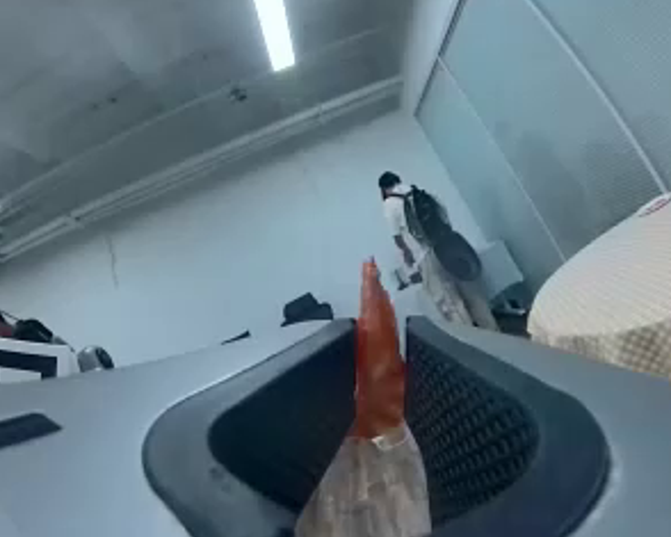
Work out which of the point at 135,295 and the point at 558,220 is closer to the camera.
the point at 558,220

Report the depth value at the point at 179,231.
371 centimetres

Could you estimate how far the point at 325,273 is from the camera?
355 centimetres

